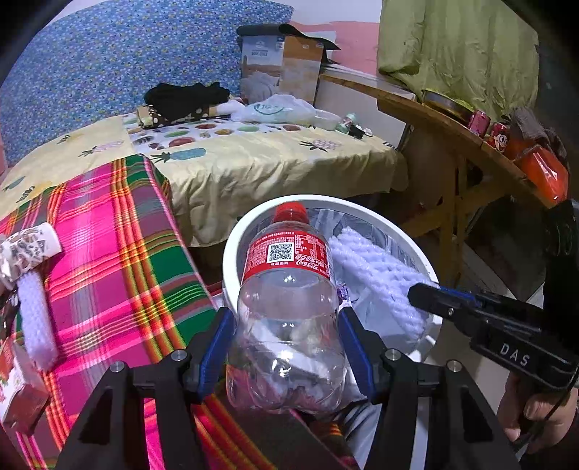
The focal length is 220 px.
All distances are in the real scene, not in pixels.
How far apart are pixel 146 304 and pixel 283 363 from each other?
0.128m

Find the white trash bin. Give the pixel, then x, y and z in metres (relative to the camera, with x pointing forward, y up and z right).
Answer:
[231,253], at (0.196, 0.000, -0.050)

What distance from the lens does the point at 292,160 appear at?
0.594m

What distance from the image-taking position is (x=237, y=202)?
0.551m

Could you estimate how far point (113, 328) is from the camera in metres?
0.127

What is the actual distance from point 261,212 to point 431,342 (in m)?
0.221

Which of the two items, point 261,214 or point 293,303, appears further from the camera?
point 261,214

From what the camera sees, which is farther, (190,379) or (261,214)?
(261,214)

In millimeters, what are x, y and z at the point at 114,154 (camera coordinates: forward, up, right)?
(499, 319, -555)

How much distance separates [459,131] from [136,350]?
477mm

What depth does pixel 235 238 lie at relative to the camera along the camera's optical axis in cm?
21.1

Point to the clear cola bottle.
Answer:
(287, 311)

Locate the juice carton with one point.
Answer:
(17, 390)

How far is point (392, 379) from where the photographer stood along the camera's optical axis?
0.203 feet

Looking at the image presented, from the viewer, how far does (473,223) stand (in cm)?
84.3

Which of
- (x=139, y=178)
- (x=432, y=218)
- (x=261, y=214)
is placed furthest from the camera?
(x=432, y=218)

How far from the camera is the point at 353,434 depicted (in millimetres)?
176

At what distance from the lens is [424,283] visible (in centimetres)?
14.1

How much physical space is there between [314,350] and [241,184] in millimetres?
505

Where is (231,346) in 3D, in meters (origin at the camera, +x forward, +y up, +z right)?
(0.102, -0.046, -0.028)
